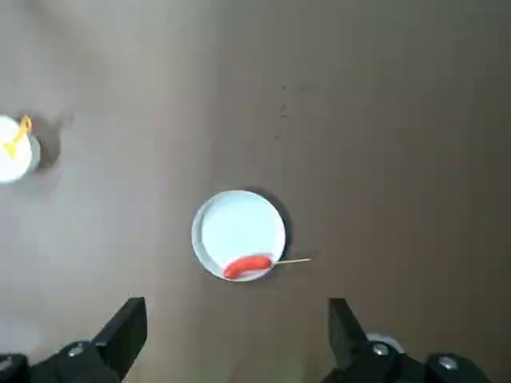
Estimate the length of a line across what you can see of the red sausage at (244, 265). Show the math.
Actual size ≈ 9.5 cm
Edges: (223, 272), (269, 258)
Size in the image = √((269 - 223)² + (272 - 258)²) = 48 px
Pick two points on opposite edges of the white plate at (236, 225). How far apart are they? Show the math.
Actual size ≈ 18.3 cm
Edges: (193, 245), (279, 216)
Size in the image = √((279 - 193)² + (245 - 216)²) = 91 px
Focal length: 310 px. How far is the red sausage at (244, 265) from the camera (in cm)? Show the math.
Distance from the camera = focal length · actual size / size in the image = 310 · 9.5 / 48 = 61.4 cm
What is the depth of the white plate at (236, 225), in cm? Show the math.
Distance from the camera = focal length · actual size / size in the image = 310 · 18.3 / 91 = 62.3 cm
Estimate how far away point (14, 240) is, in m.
0.638
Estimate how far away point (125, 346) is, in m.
0.117
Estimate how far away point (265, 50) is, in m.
0.599
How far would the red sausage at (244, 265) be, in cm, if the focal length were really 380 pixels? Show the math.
Distance from the camera = focal length · actual size / size in the image = 380 · 9.5 / 48 = 75.2 cm
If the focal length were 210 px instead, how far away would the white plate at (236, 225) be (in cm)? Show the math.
Distance from the camera = focal length · actual size / size in the image = 210 · 18.3 / 91 = 42.2 cm
